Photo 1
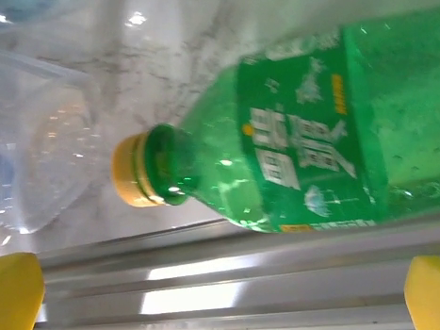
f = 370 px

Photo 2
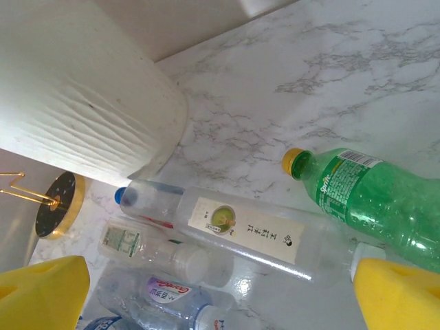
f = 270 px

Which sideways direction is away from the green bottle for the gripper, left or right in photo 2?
left
